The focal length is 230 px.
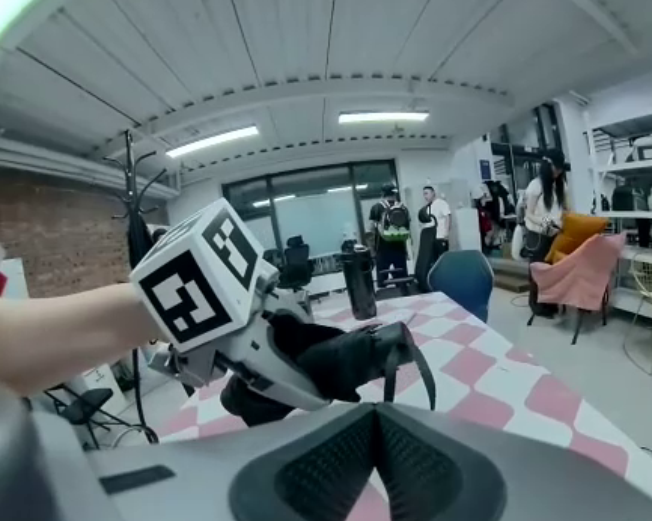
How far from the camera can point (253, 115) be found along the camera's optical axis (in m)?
2.907

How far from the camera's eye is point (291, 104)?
2.798 metres

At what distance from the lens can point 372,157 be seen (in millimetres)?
4135

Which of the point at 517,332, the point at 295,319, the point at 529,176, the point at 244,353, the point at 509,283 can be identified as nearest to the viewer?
the point at 244,353

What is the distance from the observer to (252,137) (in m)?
3.550

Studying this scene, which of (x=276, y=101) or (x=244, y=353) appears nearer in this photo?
(x=244, y=353)

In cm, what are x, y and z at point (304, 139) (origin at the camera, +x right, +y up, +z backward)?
(-42.4, 211.2, -391.1)

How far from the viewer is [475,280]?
121.6 cm

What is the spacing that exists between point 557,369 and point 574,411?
151.9 cm

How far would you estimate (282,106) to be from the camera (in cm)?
280.5

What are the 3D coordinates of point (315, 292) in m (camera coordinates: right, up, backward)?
(-0.200, -0.580, -4.151)

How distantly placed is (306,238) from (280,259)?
60.2 cm

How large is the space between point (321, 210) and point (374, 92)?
87.61 inches

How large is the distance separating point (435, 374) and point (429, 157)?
4.685 metres

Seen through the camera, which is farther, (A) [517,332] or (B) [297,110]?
(B) [297,110]

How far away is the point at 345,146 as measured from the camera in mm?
4153

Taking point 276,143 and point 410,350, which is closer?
point 410,350

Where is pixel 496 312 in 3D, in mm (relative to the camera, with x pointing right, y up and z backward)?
(1830, -528, -1974)

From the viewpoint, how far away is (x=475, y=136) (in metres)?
3.462

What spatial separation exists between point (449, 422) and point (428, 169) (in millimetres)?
4752

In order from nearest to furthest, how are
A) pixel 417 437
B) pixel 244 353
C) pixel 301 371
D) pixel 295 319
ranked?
pixel 417 437 < pixel 244 353 < pixel 301 371 < pixel 295 319

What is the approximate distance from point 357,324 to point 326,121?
360.9 cm

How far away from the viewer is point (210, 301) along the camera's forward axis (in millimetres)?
139
